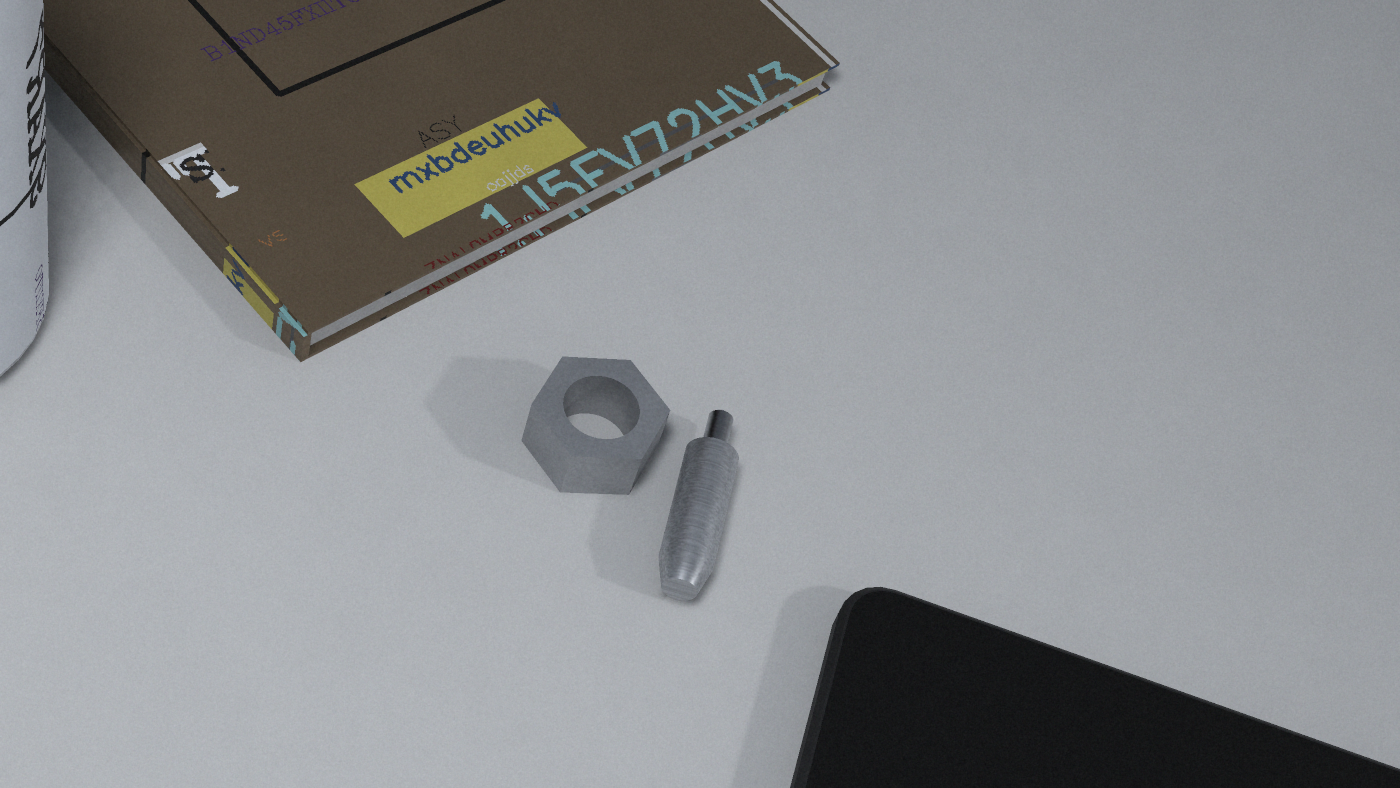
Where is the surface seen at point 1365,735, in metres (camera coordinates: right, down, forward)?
(0.142, 0.073, 0.453)

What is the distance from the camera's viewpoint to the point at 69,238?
45.3 centimetres

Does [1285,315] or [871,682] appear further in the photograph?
[1285,315]

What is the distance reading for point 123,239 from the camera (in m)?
0.456

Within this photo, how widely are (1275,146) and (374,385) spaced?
25.7 cm

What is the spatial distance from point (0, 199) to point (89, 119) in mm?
93

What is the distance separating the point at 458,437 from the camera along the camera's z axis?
44.5cm

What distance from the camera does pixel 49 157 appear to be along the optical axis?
1.524ft

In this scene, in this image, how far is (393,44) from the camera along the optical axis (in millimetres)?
495

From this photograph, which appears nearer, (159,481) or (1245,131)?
(159,481)

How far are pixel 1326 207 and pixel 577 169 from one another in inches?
7.98

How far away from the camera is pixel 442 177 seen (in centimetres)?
47.4

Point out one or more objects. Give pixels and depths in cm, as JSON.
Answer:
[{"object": "nut", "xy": [603, 398], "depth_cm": 45.2}]

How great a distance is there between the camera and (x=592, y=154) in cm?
48.9

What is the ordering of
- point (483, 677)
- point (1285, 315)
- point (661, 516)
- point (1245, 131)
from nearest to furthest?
point (483, 677) → point (661, 516) → point (1285, 315) → point (1245, 131)

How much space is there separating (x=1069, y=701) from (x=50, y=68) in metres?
0.264

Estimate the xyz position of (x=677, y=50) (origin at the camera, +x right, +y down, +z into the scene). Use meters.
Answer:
(-0.005, -0.084, 0.516)

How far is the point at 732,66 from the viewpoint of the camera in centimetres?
51.7
